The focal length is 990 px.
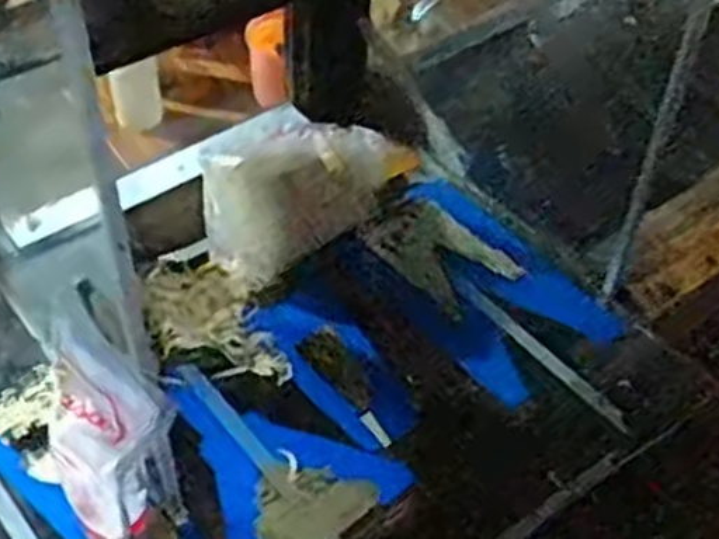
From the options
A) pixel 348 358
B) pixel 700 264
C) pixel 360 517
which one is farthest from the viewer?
pixel 700 264

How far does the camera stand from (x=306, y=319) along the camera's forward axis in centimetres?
75.4

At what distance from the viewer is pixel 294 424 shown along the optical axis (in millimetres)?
694

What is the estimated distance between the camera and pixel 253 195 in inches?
29.45

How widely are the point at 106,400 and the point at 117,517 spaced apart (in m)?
0.07

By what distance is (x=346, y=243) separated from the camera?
2.618 ft

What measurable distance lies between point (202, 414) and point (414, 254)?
0.23m

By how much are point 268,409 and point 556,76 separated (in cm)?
43.1

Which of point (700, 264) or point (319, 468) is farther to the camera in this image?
point (700, 264)

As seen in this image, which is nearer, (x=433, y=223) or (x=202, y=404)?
(x=202, y=404)

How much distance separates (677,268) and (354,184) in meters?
0.28

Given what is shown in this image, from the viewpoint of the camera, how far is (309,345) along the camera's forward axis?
0.74m

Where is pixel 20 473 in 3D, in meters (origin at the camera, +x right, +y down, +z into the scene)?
(-0.222, 0.134, 0.648)

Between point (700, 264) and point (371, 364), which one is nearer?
point (371, 364)

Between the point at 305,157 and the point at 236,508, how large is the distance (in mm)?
277

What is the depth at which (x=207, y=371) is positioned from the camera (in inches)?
27.84

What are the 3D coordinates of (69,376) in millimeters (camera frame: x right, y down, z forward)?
(-163, 60, 557)

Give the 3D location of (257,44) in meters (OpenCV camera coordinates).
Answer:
(-0.124, -0.274, 1.204)

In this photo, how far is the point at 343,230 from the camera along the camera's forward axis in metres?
0.79

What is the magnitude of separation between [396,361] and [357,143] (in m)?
0.18

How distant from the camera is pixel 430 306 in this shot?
0.77 meters

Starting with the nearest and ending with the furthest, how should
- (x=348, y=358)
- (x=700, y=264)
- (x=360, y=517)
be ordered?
1. (x=360, y=517)
2. (x=348, y=358)
3. (x=700, y=264)

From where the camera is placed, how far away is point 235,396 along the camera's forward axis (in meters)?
0.70
